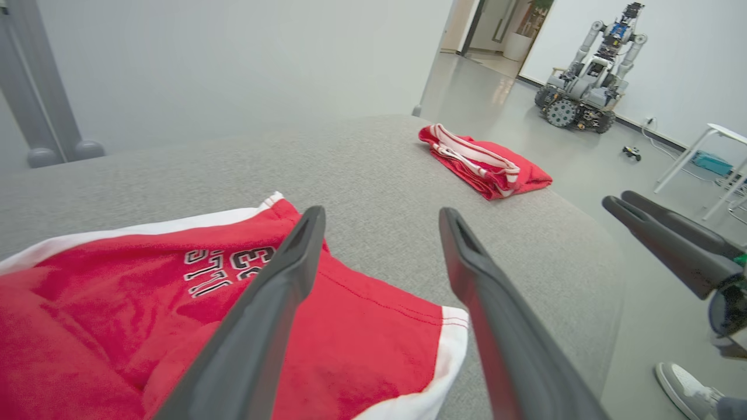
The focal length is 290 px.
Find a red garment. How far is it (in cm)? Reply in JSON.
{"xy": [494, 170], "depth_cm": 39.9}
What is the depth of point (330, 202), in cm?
30.0
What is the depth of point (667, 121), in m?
2.600
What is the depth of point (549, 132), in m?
2.303
